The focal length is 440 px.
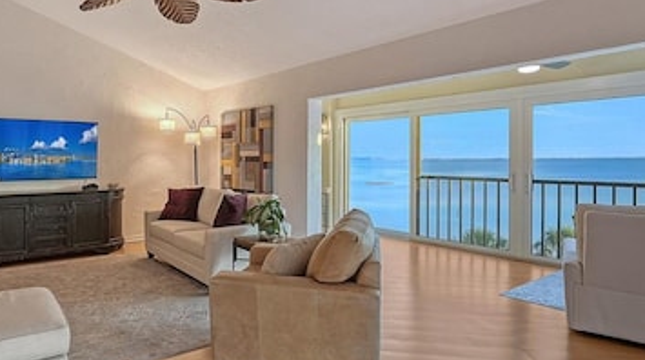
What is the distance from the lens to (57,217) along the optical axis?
4.89 m

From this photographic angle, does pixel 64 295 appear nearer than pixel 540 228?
Yes

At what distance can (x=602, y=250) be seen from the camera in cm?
344

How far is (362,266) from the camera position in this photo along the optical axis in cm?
243

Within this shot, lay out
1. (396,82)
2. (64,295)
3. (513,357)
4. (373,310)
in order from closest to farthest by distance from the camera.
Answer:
(373,310)
(513,357)
(64,295)
(396,82)

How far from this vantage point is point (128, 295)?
3.69 metres

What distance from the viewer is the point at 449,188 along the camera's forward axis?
654 cm

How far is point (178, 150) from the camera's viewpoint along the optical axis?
22.0ft

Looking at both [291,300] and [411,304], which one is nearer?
[291,300]

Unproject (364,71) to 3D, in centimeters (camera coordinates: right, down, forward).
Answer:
(39, -116, 483)

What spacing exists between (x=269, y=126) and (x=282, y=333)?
154 inches

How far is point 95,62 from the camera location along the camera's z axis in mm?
5665

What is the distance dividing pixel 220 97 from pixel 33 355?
5398mm

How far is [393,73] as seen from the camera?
4554mm

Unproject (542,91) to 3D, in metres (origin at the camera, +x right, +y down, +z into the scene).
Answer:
(2.45, -1.02, 5.59)

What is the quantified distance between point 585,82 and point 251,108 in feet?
12.9

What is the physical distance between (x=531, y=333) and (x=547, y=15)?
2.33 metres

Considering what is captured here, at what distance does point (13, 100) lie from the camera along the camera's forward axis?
4.94m

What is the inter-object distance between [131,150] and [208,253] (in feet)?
10.1

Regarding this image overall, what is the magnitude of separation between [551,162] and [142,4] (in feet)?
16.7

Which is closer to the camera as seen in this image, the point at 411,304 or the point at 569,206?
the point at 411,304

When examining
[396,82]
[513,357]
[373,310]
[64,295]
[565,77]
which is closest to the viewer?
[373,310]

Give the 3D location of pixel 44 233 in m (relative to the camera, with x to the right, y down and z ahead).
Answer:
(-3.37, 0.65, 4.78)
